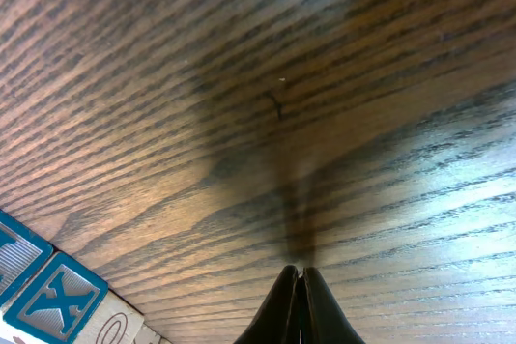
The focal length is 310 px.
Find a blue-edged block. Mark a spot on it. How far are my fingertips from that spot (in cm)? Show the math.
Where the fingertips would meet: at (298, 284), depth ≈ 9.5 cm
Blue-edged block: at (51, 310), depth ≈ 12.9 cm
Ahead = object depth − fingertip depth = 12.9 − 9.5 = 3.4 cm
Right of the fingertips ≈ -10.2 cm
Down from the fingertips ≈ 2.4 cm
Distance = √(ahead² + right² + down²) = √(3.4² + (-10.2)² + 2.4²) = 11.0 cm
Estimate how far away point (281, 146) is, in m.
0.069
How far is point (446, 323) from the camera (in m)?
0.107
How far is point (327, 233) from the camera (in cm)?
8.7
